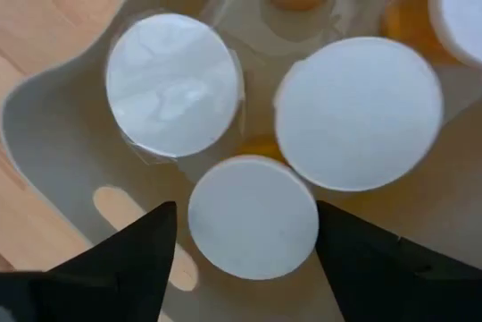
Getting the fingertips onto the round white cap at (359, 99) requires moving 31mm to the right, 44mm up and 13mm back.
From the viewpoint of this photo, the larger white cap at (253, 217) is 95mm away.
